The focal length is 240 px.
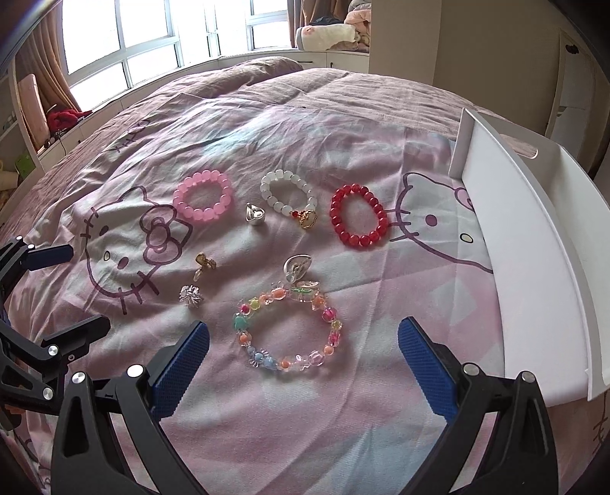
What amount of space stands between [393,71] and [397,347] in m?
1.424

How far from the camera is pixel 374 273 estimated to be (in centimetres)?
18.5

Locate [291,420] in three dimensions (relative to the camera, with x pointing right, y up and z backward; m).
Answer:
(-0.009, -0.107, -0.122)

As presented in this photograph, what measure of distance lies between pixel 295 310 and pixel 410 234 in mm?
125

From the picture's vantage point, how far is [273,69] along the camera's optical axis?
24.47 inches

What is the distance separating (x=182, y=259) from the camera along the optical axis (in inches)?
7.77

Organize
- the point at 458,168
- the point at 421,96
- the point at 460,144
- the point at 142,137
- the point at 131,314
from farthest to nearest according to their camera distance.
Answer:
1. the point at 421,96
2. the point at 142,137
3. the point at 458,168
4. the point at 460,144
5. the point at 131,314

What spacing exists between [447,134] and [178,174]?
0.433 m

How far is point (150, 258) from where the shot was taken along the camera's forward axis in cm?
19.2

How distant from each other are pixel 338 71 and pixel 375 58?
56.0cm

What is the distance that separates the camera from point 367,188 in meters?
0.236

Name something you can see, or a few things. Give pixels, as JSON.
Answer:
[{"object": "colourful bead bracelet", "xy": [286, 329]}, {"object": "white tray", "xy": [534, 266]}]

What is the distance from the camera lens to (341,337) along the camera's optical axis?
157 millimetres

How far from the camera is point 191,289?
18.3 centimetres

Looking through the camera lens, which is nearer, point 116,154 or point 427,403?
point 427,403

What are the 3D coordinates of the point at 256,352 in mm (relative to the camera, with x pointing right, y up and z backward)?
(-35, -72, -157)

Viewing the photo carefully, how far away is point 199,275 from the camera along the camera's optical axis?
0.191m

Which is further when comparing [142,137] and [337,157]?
[142,137]
